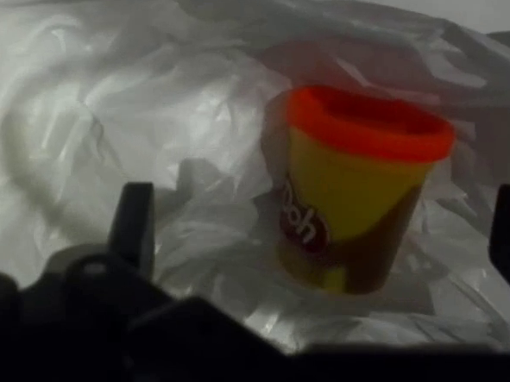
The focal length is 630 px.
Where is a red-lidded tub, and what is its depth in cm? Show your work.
Pixel: (355, 192)
Edge pixels: (336, 293), (375, 97)
Span in the image = sqrt((375 - 336)^2 + (293 - 97)^2) = 200 px
Real span: about 6.3 cm
Depth = focal length * real span / span in the image = 630 * 6.3 / 200 = 19.8 cm
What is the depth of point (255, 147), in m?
0.204
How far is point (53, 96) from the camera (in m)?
0.194
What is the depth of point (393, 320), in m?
0.211
